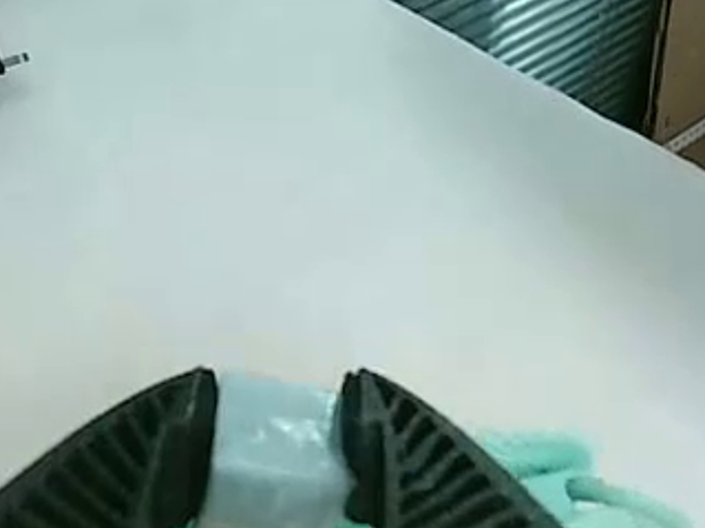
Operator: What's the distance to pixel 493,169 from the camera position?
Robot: 48.6 cm
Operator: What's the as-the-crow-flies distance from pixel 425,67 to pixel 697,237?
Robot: 16.5 cm
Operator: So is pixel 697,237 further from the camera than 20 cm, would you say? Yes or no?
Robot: Yes
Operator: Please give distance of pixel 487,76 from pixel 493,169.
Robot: 7.2 cm
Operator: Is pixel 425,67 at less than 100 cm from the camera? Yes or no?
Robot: Yes
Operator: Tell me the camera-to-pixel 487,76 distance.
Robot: 53.4 cm
